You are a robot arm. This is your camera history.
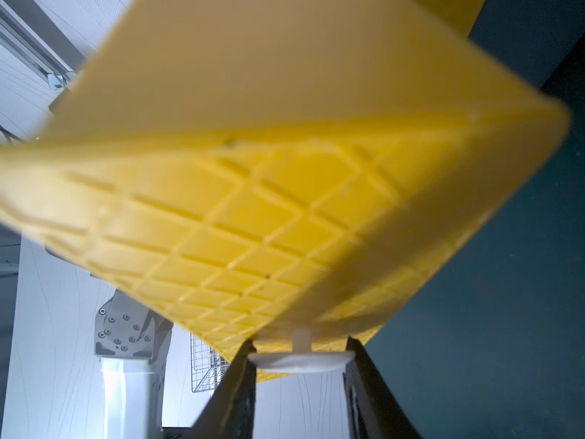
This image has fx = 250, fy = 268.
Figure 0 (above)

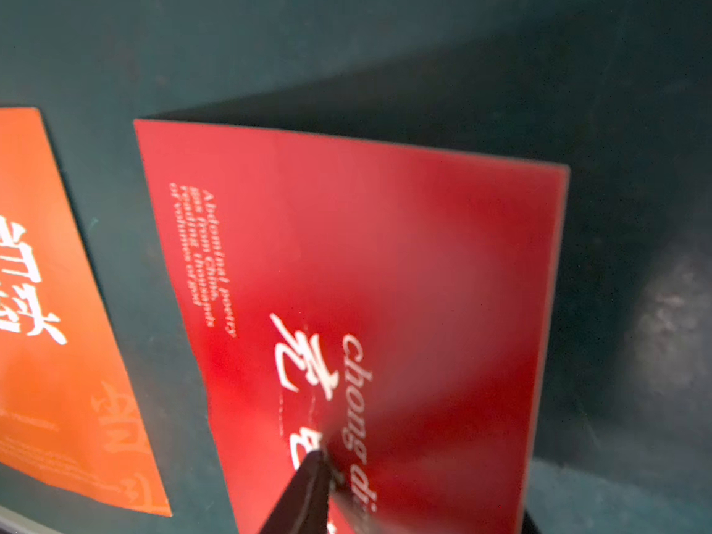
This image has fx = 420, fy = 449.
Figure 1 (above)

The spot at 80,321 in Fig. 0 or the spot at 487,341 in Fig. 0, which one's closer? The spot at 487,341 in Fig. 0
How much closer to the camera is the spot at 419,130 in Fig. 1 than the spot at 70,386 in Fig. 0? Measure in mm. 636 mm
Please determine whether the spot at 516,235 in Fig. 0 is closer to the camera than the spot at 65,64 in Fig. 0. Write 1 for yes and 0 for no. 1
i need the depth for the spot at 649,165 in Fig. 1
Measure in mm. Approx. 69 mm
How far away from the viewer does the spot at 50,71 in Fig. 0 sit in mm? Approx. 460 mm
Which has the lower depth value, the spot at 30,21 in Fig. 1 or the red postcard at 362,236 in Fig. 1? The red postcard at 362,236 in Fig. 1
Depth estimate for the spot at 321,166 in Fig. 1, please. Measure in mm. Approx. 72 mm
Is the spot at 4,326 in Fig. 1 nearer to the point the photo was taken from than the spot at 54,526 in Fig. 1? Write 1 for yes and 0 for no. 1
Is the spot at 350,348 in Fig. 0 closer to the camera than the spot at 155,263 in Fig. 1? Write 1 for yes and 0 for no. 1
